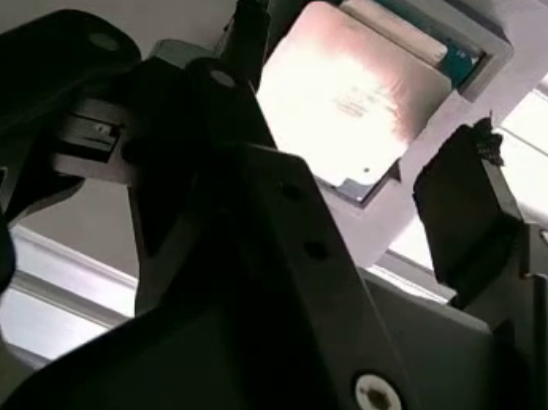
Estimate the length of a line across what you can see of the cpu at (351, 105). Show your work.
True span ≈ 4.2 cm
Edges: (276, 51), (407, 145)
Apparent span = √((407 − 276)² + (145 − 51)²) = 161 px
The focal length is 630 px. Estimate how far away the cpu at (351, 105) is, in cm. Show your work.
Distance from the camera = focal length × true span / apparent span = 630 × 4.2 / 161 = 16.4 cm
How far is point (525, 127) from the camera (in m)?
0.186
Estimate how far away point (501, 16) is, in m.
0.160
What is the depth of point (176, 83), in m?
0.112
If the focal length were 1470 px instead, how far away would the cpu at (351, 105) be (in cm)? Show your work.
Distance from the camera = focal length × true span / apparent span = 1470 × 4.2 / 161 = 38.3 cm
